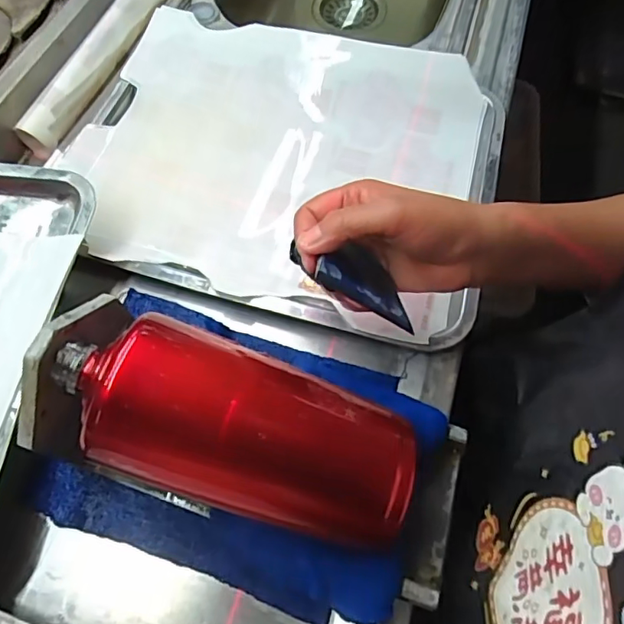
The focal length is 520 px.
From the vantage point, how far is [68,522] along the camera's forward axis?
367 millimetres

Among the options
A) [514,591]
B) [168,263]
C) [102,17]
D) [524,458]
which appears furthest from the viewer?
[102,17]

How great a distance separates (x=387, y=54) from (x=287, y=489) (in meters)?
0.43

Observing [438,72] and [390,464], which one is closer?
[390,464]

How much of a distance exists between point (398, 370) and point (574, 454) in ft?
0.45

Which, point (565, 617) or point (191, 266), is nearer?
point (565, 617)

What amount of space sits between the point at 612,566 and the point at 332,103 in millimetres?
420

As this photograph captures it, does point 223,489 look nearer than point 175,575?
Yes

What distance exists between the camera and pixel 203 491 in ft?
0.92

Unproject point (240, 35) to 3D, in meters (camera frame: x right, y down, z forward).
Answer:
(-0.078, -0.299, 0.526)

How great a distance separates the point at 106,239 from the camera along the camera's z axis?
0.42 m

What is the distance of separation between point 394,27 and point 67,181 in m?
0.54

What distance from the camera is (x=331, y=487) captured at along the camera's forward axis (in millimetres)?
287

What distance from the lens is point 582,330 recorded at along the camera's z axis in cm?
33.9

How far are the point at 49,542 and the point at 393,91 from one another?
18.61 inches

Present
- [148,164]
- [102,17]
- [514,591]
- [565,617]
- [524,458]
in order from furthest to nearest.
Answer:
1. [102,17]
2. [148,164]
3. [524,458]
4. [514,591]
5. [565,617]

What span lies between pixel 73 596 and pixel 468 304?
0.33m

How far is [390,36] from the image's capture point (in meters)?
0.71

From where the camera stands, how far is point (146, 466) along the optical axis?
0.27 meters

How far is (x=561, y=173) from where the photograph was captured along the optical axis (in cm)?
156.5

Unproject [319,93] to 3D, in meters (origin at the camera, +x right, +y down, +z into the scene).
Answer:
(0.007, -0.222, 0.505)

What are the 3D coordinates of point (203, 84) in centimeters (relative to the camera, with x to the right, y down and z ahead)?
(-11.4, -23.9, 51.5)

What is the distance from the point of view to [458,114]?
0.49m
